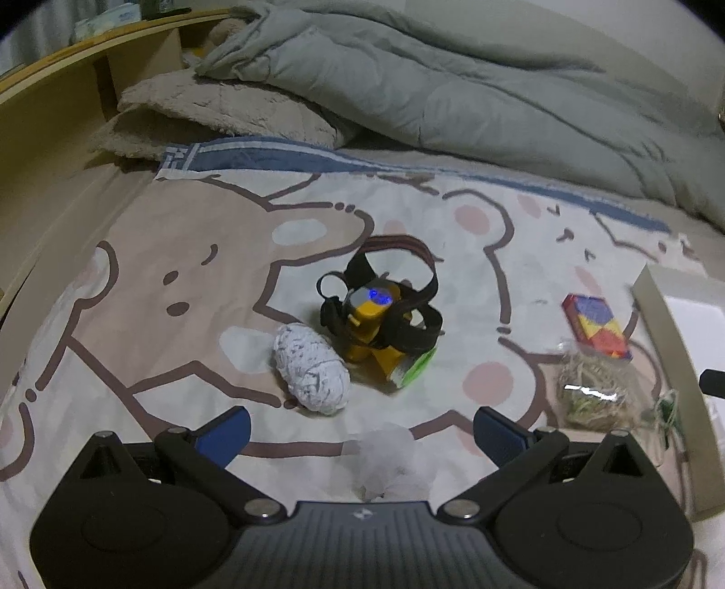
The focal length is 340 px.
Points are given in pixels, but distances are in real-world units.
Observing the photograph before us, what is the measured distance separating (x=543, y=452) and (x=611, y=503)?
0.030 meters

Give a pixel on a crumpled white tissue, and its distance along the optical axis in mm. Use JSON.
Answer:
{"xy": [392, 462], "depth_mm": 201}

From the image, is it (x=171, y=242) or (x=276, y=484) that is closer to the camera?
(x=276, y=484)

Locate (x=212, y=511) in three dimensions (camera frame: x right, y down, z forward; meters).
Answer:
(-0.030, 0.036, 0.056)

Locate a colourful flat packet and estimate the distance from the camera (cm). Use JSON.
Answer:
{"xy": [596, 326], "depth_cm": 29.6}

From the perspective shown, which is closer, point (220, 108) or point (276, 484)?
point (276, 484)

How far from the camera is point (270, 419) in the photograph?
0.801 feet

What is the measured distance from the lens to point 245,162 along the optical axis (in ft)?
1.460

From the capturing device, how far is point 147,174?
476 mm

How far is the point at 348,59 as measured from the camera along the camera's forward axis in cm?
44.5

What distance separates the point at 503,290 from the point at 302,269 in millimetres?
217

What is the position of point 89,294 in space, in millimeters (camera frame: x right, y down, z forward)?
(-297, -39, 279)

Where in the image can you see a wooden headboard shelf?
(68, 82)

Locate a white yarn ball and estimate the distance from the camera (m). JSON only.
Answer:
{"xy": [311, 375], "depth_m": 0.245}

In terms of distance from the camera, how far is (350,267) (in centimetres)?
25.6

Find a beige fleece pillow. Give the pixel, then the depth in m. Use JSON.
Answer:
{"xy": [218, 113], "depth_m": 0.421}

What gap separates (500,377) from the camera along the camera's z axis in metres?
0.277

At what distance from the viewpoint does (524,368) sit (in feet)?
0.928

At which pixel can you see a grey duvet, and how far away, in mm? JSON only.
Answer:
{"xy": [453, 91], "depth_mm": 514}

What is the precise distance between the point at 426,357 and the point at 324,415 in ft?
0.300

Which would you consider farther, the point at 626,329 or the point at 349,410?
the point at 626,329

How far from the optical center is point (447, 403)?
0.861 ft

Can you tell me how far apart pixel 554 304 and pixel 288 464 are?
31.5 cm
